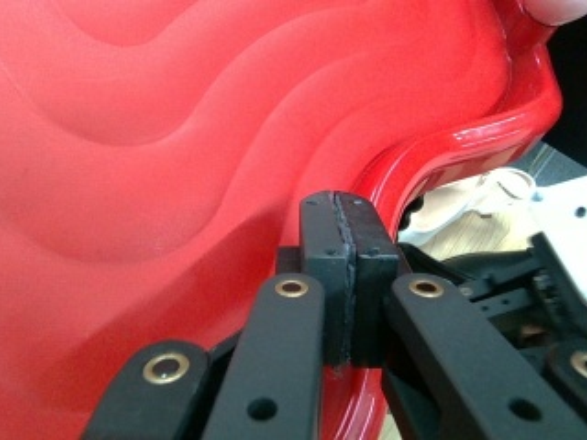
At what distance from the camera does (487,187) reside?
18.98 inches

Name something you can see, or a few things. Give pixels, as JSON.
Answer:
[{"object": "lid", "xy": [132, 184]}]

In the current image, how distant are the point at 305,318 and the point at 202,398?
0.066 feet

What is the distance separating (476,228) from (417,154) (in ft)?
1.418

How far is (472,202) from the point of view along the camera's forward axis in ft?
1.584

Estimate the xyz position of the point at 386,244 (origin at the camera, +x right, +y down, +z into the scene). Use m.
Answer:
(0.020, 0.005, 0.085)

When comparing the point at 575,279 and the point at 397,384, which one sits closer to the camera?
the point at 397,384

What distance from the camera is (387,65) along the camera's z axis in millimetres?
166

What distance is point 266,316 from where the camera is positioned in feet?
0.219

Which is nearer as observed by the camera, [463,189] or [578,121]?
[463,189]

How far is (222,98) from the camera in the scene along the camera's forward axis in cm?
13.6

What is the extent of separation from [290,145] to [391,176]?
0.125ft

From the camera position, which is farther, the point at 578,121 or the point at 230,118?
the point at 578,121

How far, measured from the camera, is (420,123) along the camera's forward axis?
0.166m

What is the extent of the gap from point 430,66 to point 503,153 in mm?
50

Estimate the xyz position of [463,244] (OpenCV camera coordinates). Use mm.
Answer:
(218, 32, 509)

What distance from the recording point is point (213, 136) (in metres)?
0.135

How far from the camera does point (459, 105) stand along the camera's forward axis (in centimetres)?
17.5
